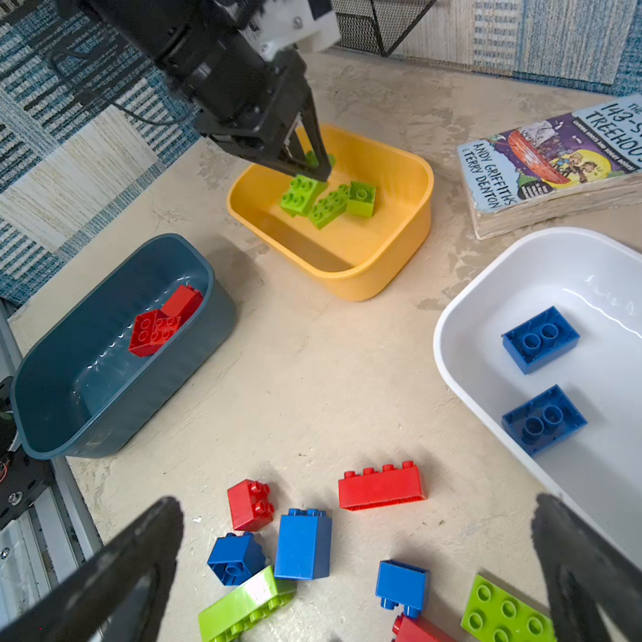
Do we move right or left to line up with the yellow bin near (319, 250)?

Left.

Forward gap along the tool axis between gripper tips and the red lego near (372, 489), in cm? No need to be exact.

About 13 centimeters.

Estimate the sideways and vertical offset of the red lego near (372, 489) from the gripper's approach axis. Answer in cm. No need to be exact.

Right 1 centimeter; down 15 centimeters.

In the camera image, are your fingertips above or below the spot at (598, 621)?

The fingertips appear above the spot at (598, 621) in the camera image.

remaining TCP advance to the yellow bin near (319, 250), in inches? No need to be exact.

About 15 inches.

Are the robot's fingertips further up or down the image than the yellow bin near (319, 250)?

The robot's fingertips are further down in the image.

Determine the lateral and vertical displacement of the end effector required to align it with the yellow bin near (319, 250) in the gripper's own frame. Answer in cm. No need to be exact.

Left 5 centimeters; down 5 centimeters.

